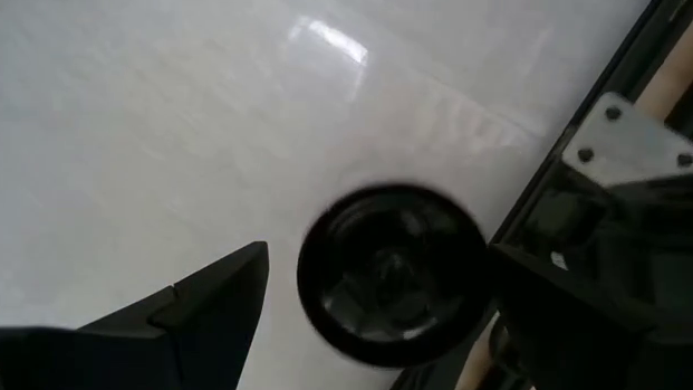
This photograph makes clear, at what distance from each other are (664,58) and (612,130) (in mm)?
41

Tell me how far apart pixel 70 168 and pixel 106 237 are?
4.4cm

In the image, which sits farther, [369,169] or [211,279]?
[369,169]

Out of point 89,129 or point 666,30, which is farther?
point 89,129

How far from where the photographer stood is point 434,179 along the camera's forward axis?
19.4 centimetres

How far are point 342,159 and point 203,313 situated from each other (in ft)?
0.442

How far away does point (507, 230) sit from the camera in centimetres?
18.9

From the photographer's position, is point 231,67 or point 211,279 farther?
point 231,67

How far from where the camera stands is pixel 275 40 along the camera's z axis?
191 millimetres

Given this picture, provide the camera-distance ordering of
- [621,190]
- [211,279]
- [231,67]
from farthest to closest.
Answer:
[231,67] > [621,190] > [211,279]

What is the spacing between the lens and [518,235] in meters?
0.186

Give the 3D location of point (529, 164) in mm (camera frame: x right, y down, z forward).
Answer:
(97, -16, 190)

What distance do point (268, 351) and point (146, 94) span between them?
159 mm

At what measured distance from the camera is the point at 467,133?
0.190m

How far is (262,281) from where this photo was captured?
104 mm

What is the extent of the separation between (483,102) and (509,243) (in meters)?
0.074

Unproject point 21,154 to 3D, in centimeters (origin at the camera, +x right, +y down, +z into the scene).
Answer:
(-18.4, -2.3, 20.4)

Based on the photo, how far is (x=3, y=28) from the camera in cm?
19.8

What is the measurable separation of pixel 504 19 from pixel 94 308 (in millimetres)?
278

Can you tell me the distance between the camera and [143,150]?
20.0cm

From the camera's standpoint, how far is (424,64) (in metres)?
0.188

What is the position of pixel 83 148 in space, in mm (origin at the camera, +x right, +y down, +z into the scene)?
(-148, -26, 202)

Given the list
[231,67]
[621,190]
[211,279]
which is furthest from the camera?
[231,67]
